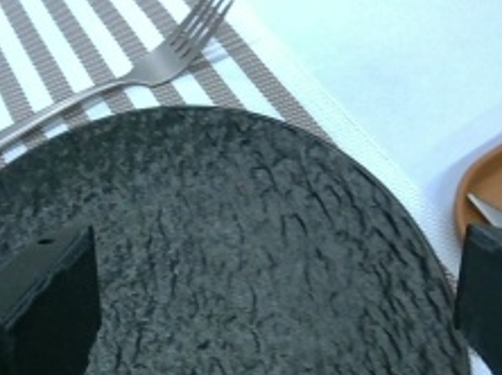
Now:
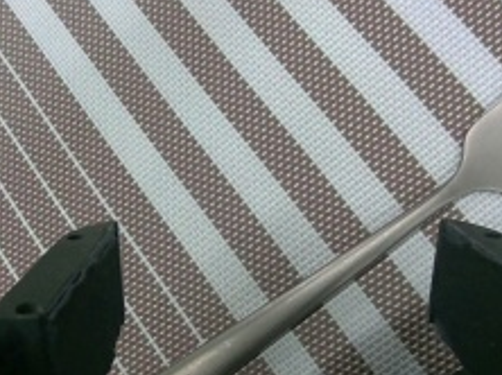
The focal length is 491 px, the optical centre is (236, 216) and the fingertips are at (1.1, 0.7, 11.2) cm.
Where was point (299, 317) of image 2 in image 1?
[25, 133]
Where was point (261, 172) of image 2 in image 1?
[28, 65]
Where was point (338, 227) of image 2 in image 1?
[60, 91]
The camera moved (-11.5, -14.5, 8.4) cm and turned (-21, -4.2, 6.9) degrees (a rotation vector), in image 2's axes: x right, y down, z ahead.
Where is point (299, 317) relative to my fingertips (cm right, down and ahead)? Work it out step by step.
Same point in image 1: (25, 133)
Lens distortion: small
With the camera's turn undone = (25, 133) rotated by (21, 4.2, -6.9) degrees = (22, -39)
Parallax in y = -39 - 317 = -356 px
Pixels from centre = -39 - 216 = -255 px
Depth = (focal length · move down - pixels from centre · move ahead) / parallax = (491 · (-14.5) - (-255) · 8.4) / (-356) = (-7119.5 - (-2142)) / (-356) = -4977.5 / (-356) = 14.0 cm
Right of the camera = (x - centre x) · depth / focal length = (299 - 236) · 14.0 / 491 = 1.8 cm
Down from the camera = (y - centre y) · depth / focal length = (317 - 216) · 14.0 / 491 = 2.9 cm
From the fingertips = (right, down, depth) - fingertips = (1.8, 2.9, 14.0) - (1.1, 0.7, 11.2) = (0.7, 2.2, 2.8) cm
If I closed now, would that point be between the fingertips? no
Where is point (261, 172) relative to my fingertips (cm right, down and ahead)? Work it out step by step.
Same point in image 1: (28, 65)
Lens distortion: small
With the camera's turn undone = (28, 65) rotated by (21, 4.2, -6.9) degrees = (2, -127)
Parallax in y = -127 - 172 = -299 px
Pixels from centre = -127 - 216 = -343 px
Depth = (focal length · move down - pixels from centre · move ahead) / parallax = (491 · (-14.5) - (-343) · 8.4) / (-299) = (-7119.5 - (-2881.2)) / (-299) = -4238.3 / (-299) = 14.2 cm
Right of the camera = (x - centre x) · depth / focal length = (261 - 236) · 14.2 / 491 = 0.7 cm
Down from the camera = (y - centre y) · depth / focal length = (172 - 216) · 14.2 / 491 = -1.3 cm
From the fingertips = (right, down, depth) - fingertips = (0.7, -1.3, 14.2) - (1.1, 0.7, 11.2) = (-0.4, -2.0, 3.0) cm
If I closed now, would that point be between the fingertips? no
